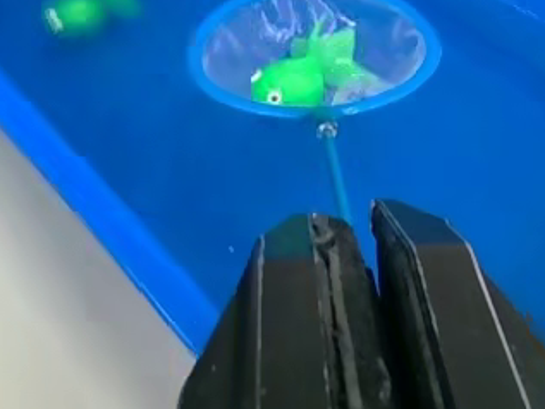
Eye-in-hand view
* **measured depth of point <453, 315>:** 0.06 metres
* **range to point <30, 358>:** 0.23 metres
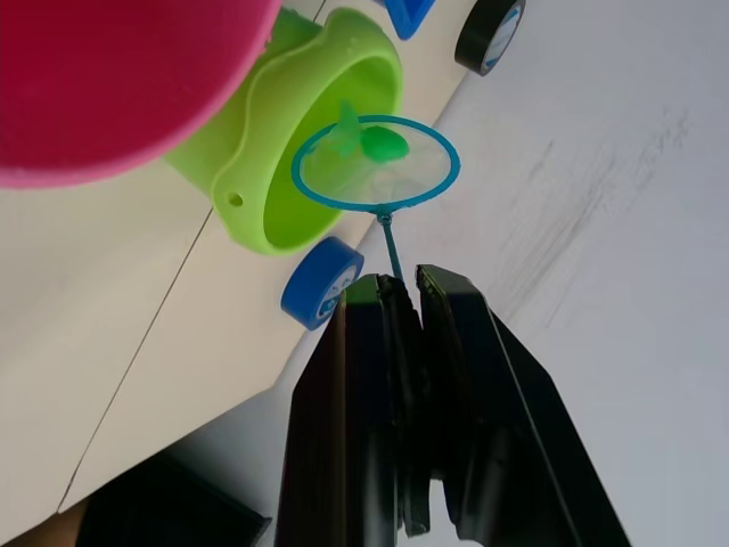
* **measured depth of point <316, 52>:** 0.17 metres
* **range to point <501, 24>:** 0.51 metres
